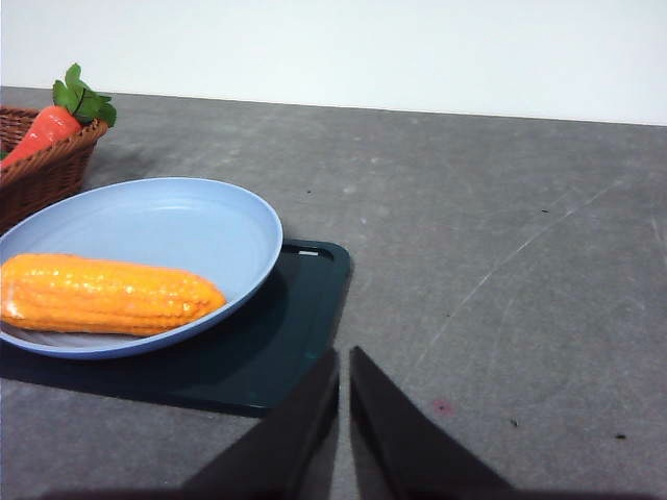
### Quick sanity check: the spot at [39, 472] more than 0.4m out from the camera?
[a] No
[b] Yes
[a]

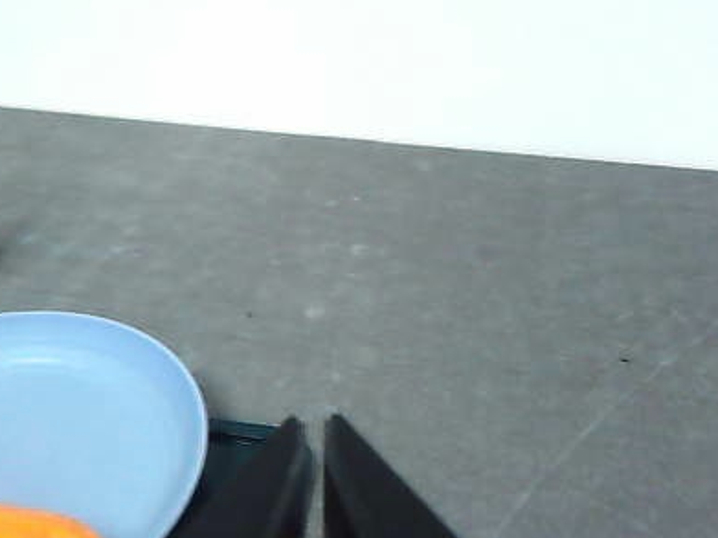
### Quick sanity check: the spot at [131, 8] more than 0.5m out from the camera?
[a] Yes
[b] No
[a]

